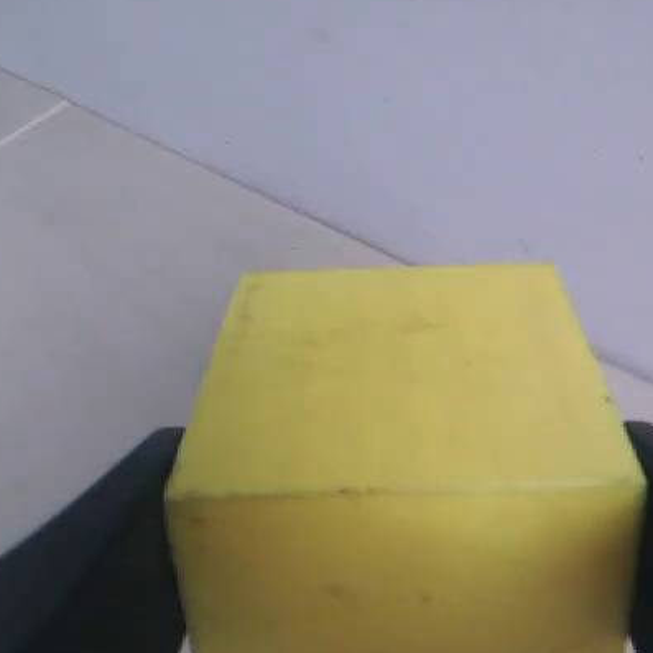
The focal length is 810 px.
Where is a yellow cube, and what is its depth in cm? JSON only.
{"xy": [405, 492], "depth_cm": 9.4}
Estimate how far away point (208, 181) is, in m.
0.539
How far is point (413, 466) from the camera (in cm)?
9.7
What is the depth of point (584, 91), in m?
0.229
